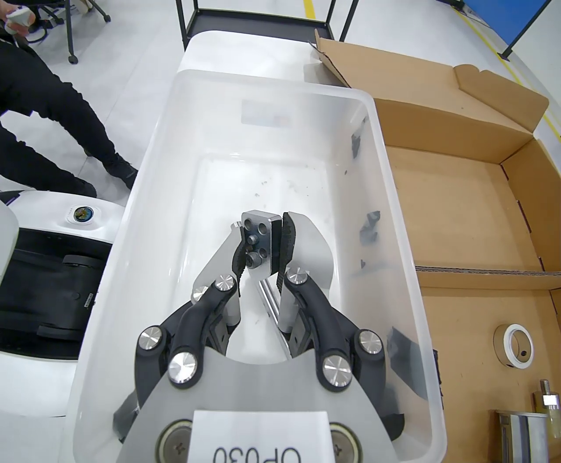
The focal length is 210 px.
Query: nearer the camera? the white label at (260, 434) or the surface at (394, 269)
Tell me briefly.
Result: The white label at (260, 434), I think.
Query: Does the surface at (395, 44) appear closer to the camera than the surface at (151, 80) in this picture? True or false?
Result: False
Query: whats closer to the camera the surface at (104, 313) or the surface at (472, 107)
Tell me briefly.
Result: The surface at (104, 313), by the look of it.
Query: How far from the camera would you say the surface at (471, 33) is? Tell me briefly.
Result: Its depth is about 218.6 centimeters.
Query: Estimate the distance from the camera to the surface at (441, 422). Tell me briefly.
Result: I'd say 11.0 centimeters.
Query: Could you tell me how far apart the white label at (260, 434) and the surface at (471, 33) really are? Tell me briefly.
Result: Around 402.4 centimeters, point to point.
